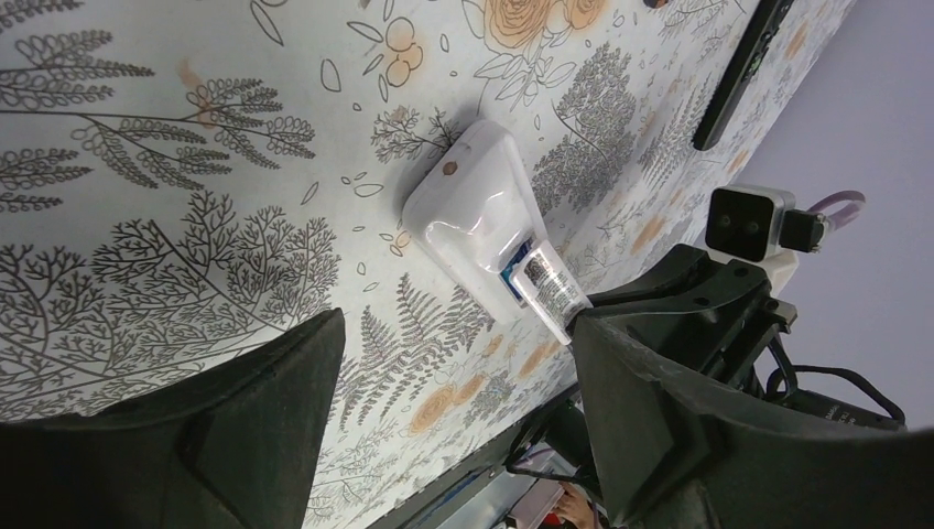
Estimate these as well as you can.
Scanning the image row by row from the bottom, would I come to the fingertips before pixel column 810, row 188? yes
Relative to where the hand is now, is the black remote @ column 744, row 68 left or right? right
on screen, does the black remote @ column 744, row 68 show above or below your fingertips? above
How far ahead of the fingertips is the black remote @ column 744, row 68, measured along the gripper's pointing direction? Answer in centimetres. about 26.3 cm
